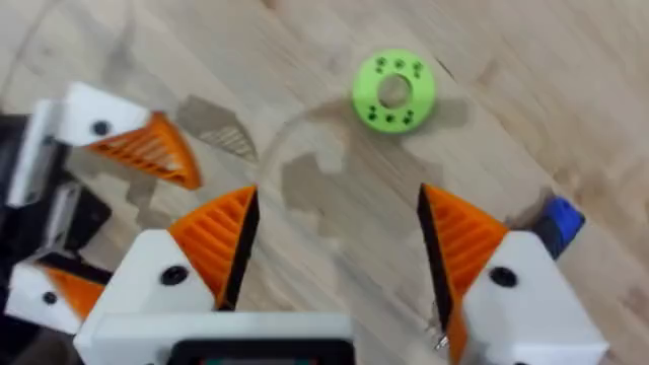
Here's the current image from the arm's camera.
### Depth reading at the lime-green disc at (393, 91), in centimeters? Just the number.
40.8

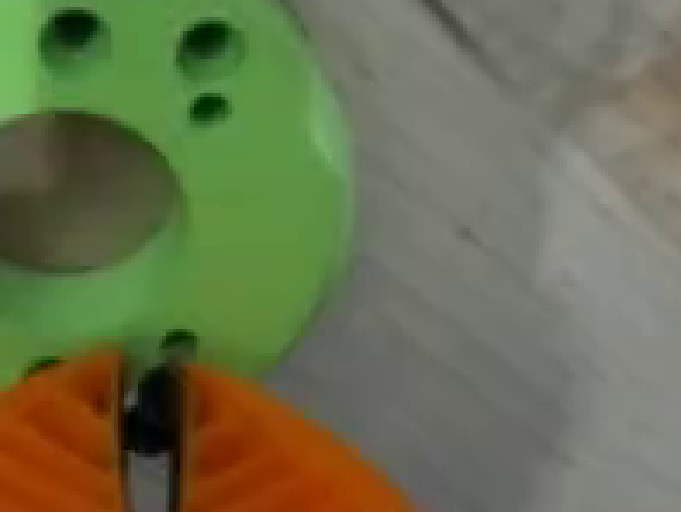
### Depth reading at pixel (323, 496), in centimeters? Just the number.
16.8

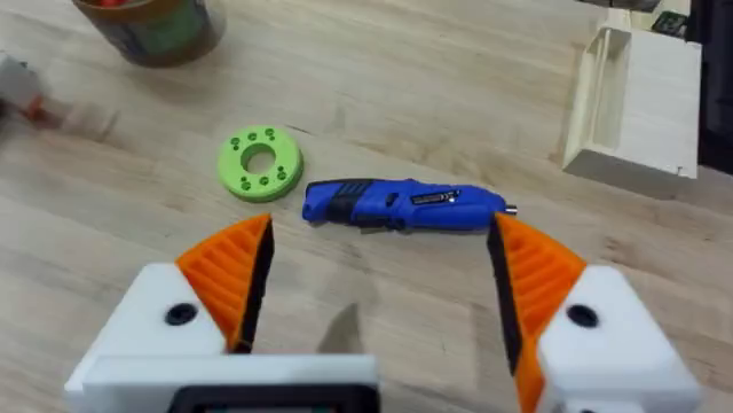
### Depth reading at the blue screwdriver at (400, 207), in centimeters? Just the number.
41.0

